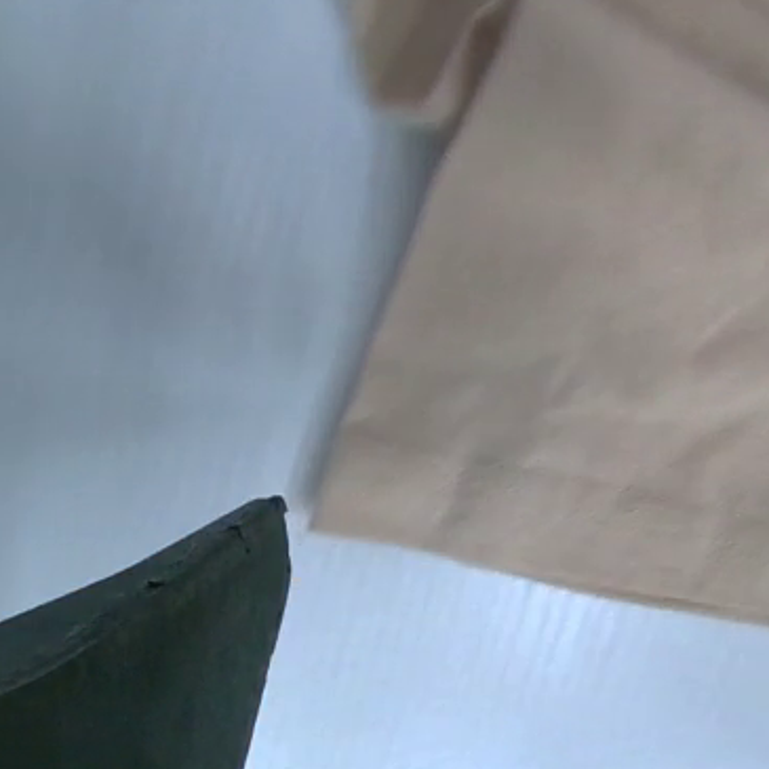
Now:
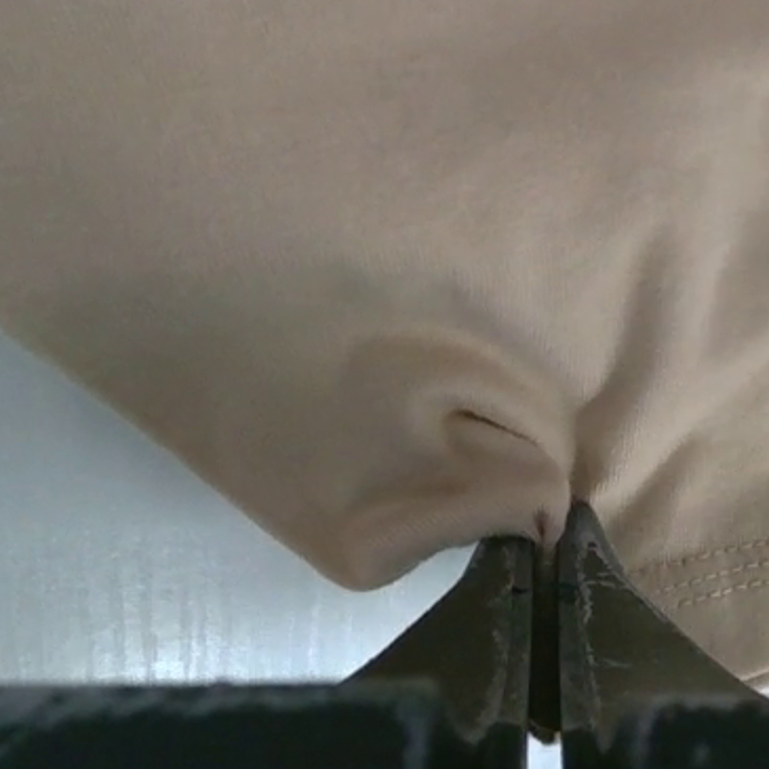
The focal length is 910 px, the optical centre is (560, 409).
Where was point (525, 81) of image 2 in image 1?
out of view
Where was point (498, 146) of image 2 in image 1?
out of view
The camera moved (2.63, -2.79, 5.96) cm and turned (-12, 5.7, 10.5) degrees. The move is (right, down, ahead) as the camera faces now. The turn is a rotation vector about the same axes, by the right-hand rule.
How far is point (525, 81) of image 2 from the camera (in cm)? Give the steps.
Match in image 1: out of view, so can't triangulate
Depth ≈ 12.1 cm
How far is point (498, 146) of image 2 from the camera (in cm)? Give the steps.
Match in image 1: out of view, so can't triangulate
Depth ≈ 12.1 cm
